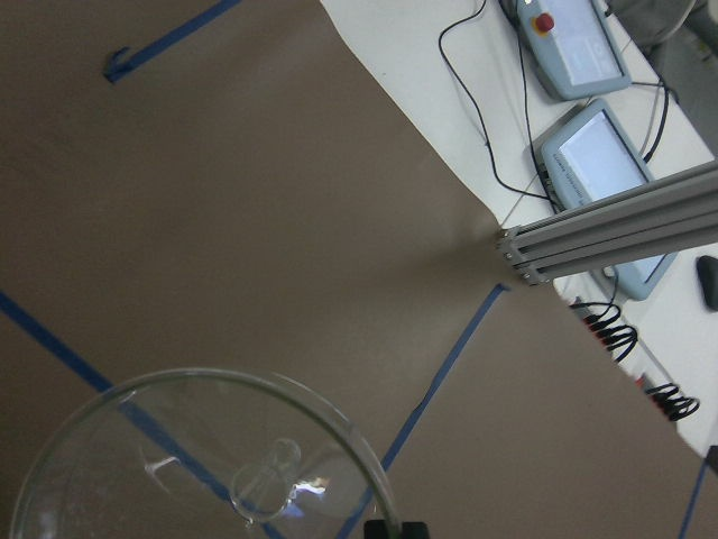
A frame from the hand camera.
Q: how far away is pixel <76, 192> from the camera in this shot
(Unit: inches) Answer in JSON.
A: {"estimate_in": 15.1}
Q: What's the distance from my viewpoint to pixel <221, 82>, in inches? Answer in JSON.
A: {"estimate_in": 18.2}
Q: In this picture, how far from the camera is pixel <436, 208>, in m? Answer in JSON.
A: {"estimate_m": 0.572}
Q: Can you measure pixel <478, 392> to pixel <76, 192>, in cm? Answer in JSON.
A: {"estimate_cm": 42.0}
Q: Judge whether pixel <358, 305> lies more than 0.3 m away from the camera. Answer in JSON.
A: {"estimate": true}
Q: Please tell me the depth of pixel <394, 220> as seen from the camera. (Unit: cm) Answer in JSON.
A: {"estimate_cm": 53.6}
